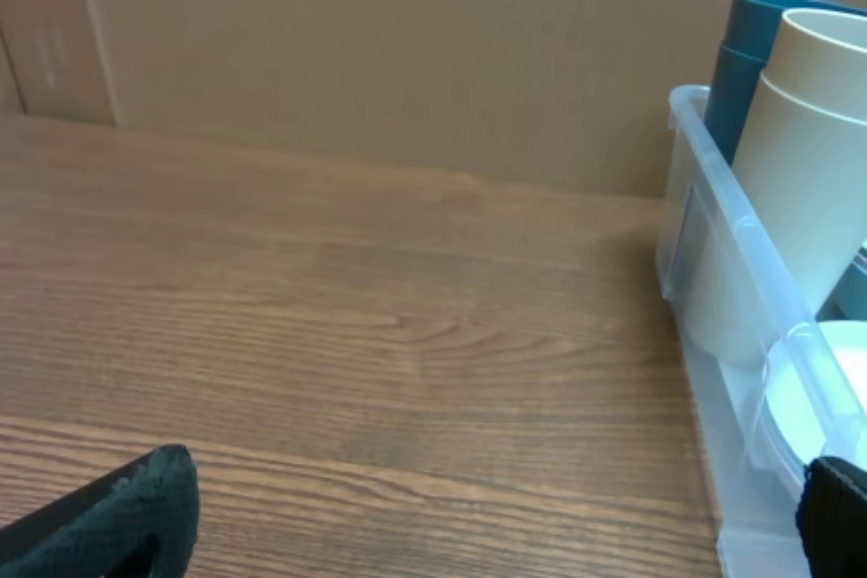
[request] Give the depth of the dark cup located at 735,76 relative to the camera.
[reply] 38.7 cm.
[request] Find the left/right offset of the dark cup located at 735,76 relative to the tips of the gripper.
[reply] Right 14.6 cm.
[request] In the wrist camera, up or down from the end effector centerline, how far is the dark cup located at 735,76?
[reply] Up 0.6 cm.
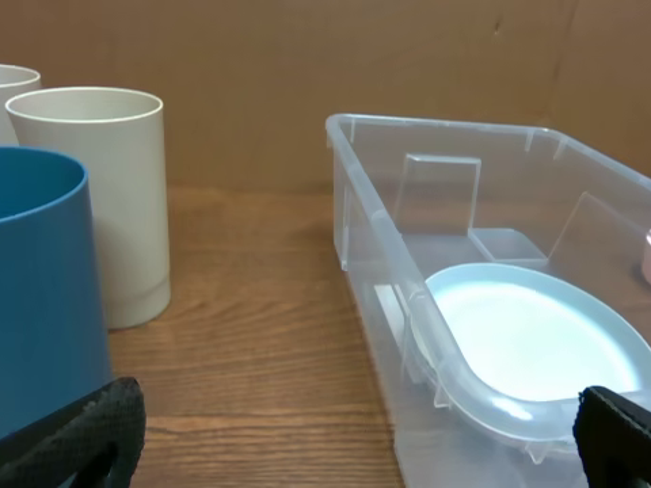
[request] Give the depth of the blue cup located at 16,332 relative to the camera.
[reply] 18.9 cm.
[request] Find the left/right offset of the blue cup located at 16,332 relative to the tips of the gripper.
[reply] Left 15.0 cm.
